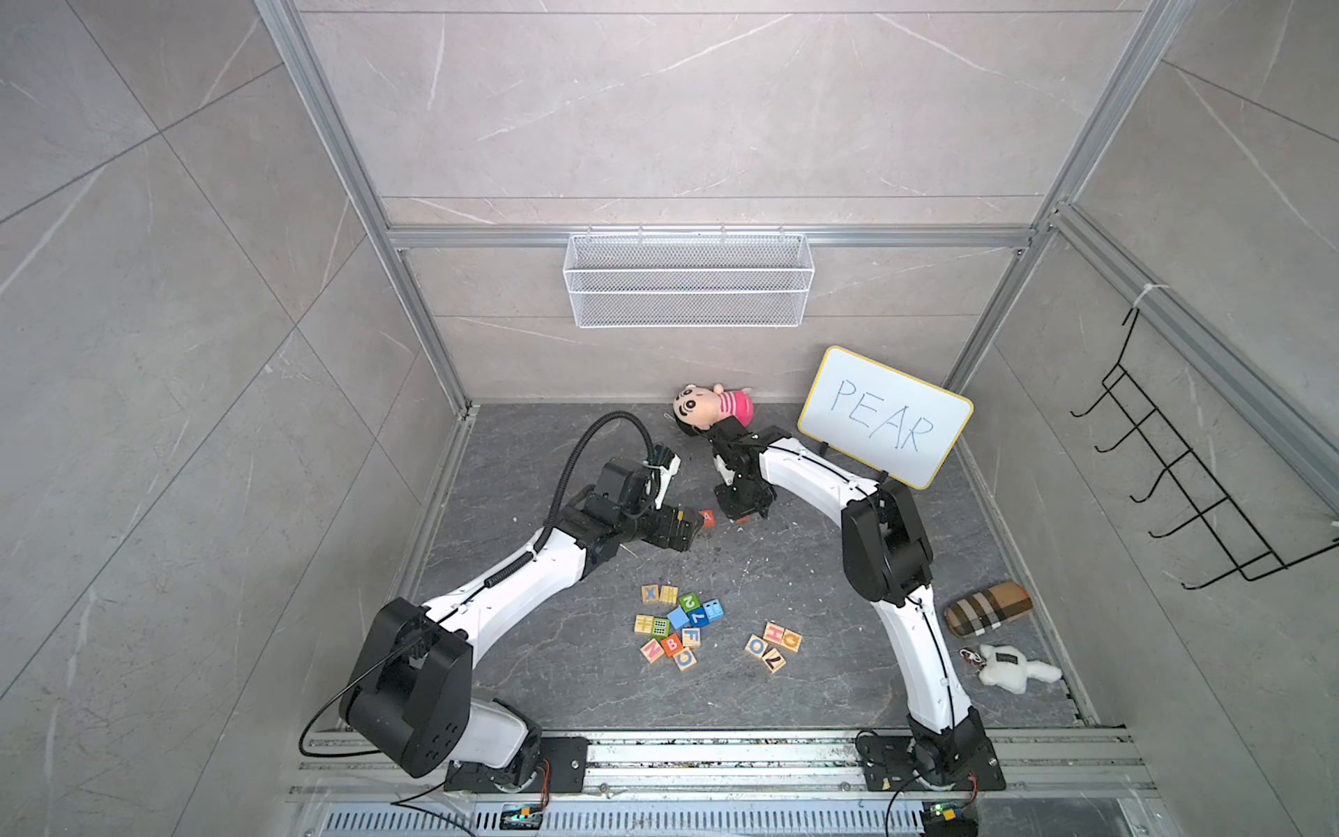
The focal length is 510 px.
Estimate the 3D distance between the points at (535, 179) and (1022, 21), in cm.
76.0
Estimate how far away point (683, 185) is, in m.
0.876
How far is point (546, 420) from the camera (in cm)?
119.3
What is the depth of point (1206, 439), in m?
0.669
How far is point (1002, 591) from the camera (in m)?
0.897
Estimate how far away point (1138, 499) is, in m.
0.728
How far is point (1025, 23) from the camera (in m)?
0.713
